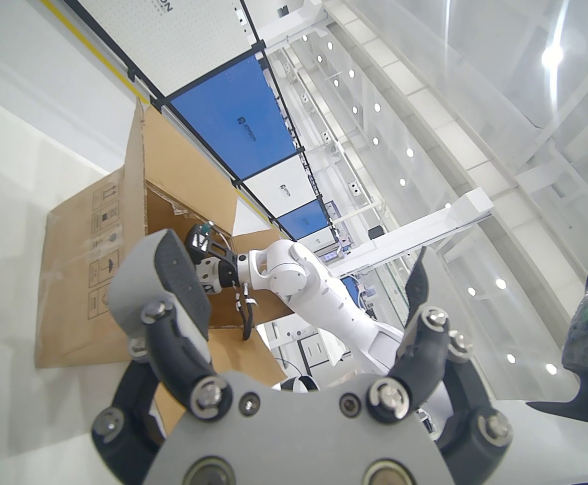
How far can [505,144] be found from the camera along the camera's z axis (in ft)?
14.61

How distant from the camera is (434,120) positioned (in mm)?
5109

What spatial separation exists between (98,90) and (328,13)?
23.359 ft

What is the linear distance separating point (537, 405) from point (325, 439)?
0.51 meters

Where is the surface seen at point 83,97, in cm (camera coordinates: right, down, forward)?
(-128.1, -87.8, 137.0)

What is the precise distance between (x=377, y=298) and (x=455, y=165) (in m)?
4.01

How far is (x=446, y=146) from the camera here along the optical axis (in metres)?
4.99

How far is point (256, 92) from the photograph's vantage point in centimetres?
242.3

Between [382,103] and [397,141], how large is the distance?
1120 millimetres

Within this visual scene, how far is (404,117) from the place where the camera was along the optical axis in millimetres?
5722

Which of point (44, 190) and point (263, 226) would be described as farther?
point (263, 226)

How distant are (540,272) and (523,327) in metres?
1.65

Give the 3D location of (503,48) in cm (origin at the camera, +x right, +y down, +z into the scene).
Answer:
(358.1, -332.9, 352.6)

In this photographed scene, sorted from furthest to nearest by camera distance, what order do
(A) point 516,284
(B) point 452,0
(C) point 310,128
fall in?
(C) point 310,128 → (A) point 516,284 → (B) point 452,0

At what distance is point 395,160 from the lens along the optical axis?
6670mm

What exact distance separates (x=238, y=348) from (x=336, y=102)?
838.7cm

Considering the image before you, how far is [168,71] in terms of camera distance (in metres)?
2.01

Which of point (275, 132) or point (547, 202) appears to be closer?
point (275, 132)

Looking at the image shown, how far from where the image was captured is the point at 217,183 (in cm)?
55.7

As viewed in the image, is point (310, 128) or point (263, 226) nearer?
point (263, 226)

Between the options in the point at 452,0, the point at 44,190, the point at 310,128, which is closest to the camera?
the point at 44,190

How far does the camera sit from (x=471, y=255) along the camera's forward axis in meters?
5.86

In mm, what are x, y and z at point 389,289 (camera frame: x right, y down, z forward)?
(2794, 1383, 6978)
